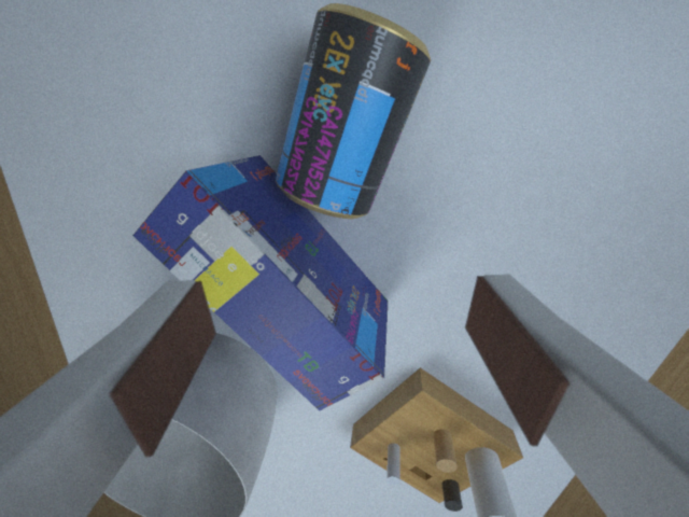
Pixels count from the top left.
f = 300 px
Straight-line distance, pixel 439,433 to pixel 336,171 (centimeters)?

29

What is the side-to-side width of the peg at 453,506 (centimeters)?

2

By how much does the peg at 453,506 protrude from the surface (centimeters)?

2

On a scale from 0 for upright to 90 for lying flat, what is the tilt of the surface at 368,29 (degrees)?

88

